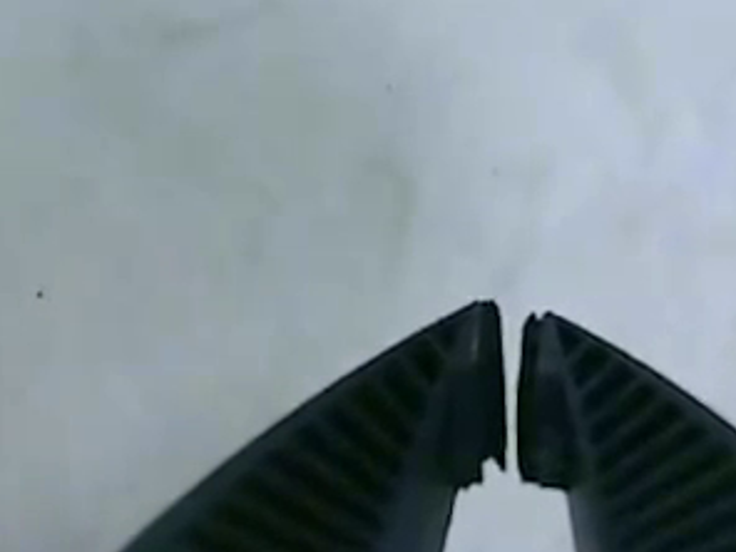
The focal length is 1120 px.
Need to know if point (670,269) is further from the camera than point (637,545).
Yes
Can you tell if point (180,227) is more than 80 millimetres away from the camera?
Yes
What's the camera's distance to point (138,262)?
Looking through the camera, point (138,262) is about 178 millimetres away.
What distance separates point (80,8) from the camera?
Along the camera's viewing axis, point (80,8) is 179 millimetres out.
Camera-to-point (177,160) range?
The picture puts point (177,160) at a depth of 177 millimetres.
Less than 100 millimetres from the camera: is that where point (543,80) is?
No
